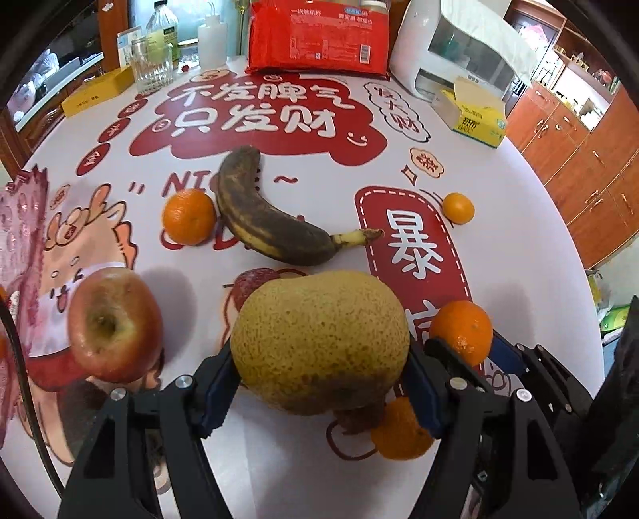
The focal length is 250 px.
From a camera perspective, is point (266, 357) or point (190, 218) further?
point (190, 218)

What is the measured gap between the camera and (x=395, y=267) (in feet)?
0.618

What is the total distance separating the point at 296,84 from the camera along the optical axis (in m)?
0.319

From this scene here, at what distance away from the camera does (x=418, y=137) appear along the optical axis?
29.8 centimetres

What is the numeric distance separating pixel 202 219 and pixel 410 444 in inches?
7.34

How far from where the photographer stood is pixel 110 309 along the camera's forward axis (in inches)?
3.44

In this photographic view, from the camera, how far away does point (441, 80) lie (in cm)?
32.6

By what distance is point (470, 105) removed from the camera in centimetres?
31.4

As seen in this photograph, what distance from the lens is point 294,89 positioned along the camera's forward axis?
0.308 meters

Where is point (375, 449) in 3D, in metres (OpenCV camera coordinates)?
(0.037, 0.116, 0.125)

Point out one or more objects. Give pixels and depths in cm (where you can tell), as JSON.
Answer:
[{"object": "lychee", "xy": [252, 285]}, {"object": "glass jar", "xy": [153, 65]}, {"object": "large speckled yellow-brown pear", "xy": [319, 339], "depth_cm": 7.1}, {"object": "pink bag", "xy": [20, 239]}, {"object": "small orange", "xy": [459, 207], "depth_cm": 20.7}, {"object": "red apple", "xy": [114, 323], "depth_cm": 8.8}]

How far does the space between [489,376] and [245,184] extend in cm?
25.1

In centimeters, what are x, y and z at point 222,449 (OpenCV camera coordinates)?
(-5.8, 10.8, 11.1)

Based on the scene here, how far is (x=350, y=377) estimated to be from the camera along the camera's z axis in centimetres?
7.2

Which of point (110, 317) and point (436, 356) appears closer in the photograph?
point (110, 317)

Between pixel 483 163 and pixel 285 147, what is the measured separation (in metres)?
0.325

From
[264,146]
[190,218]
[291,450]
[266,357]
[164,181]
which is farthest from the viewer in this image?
[264,146]

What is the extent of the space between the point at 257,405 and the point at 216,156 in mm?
222
